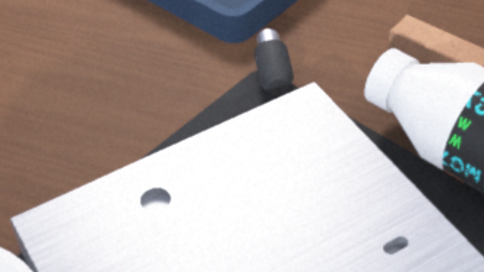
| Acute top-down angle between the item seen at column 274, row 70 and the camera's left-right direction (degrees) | 83 |
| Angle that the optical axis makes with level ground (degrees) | 47 |
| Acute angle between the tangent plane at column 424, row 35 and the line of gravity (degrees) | 89 |
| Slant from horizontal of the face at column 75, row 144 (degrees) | 0 |
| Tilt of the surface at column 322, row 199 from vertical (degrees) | 90 |
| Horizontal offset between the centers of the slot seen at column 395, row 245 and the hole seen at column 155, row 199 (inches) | 4 |
